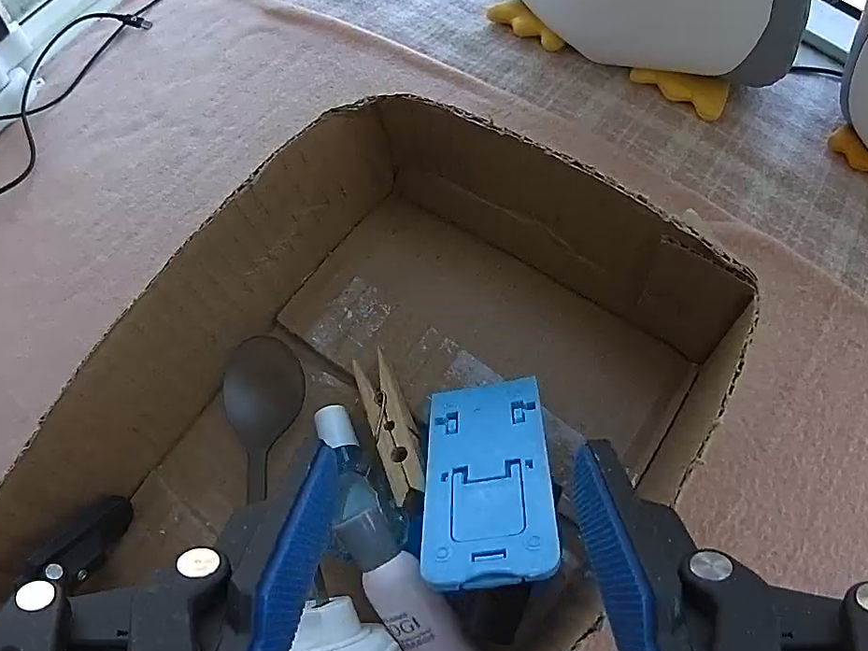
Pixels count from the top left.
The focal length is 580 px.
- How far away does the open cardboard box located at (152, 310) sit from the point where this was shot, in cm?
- It's 18.2 cm away.
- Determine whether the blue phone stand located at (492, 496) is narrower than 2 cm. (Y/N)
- N.
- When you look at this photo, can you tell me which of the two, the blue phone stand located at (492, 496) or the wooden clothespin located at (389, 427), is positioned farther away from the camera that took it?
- Looks like the wooden clothespin.
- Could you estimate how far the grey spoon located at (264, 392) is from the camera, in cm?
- I'd estimate 20.7 cm.
